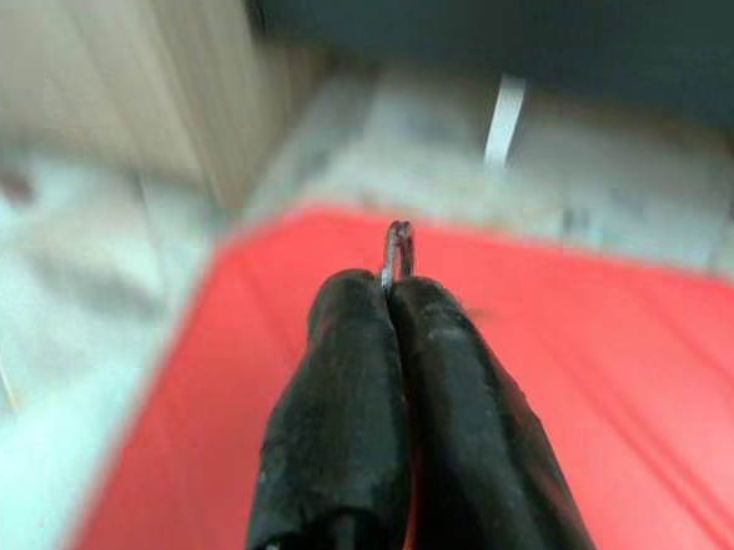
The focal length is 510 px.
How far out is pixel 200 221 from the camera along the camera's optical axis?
809 mm

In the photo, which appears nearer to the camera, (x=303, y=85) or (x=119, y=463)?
(x=119, y=463)

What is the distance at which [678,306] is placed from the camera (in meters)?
0.209

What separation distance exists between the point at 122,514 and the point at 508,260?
0.585 feet

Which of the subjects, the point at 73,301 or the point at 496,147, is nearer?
the point at 73,301

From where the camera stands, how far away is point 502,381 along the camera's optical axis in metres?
0.063

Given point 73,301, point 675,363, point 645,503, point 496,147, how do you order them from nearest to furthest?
point 645,503, point 675,363, point 73,301, point 496,147

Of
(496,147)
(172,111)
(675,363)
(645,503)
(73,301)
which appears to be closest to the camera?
(645,503)

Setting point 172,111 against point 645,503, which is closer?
point 645,503

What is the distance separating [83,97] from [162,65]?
18.4 cm

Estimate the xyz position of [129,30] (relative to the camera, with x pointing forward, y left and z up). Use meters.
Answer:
(0.535, 0.260, 0.267)

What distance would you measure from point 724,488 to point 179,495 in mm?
185

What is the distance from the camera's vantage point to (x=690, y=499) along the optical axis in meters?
0.168

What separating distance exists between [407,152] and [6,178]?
0.703 meters

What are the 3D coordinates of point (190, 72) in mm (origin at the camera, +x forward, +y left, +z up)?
(597, 215, 245)

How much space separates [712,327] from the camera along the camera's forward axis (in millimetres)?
203

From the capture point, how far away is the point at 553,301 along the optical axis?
0.210 metres

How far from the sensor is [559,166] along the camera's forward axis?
0.864m

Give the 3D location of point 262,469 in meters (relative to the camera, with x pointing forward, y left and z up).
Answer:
(0.059, 0.012, -0.023)

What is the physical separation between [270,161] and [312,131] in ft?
0.356

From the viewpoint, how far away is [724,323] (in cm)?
20.4

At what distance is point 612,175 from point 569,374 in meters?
0.773

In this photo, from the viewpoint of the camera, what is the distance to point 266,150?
2.748 ft
